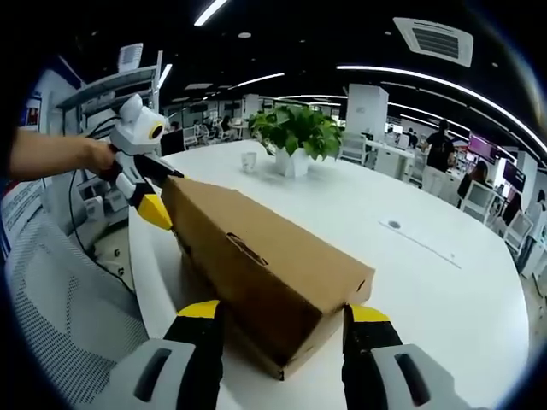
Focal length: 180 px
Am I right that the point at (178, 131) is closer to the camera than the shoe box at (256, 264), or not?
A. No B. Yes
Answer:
A
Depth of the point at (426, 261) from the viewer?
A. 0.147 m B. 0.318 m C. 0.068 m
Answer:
B
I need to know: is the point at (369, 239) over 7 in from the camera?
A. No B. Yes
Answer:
B
